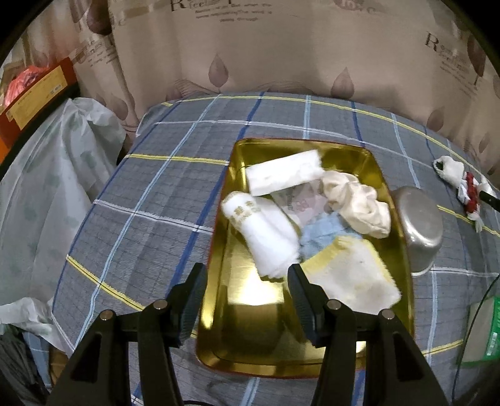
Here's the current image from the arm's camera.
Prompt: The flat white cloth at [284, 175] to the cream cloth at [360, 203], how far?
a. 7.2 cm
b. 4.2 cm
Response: a

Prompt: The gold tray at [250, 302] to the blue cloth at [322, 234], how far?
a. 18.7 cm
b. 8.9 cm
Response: b

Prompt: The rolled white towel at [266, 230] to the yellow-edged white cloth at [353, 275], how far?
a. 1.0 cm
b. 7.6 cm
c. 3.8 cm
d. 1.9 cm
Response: b

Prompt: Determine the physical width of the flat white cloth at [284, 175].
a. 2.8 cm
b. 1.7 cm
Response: a

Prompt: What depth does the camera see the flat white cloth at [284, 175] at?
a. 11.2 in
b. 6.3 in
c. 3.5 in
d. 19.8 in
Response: b

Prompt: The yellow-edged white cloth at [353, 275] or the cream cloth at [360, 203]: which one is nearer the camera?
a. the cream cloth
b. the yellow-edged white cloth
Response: b

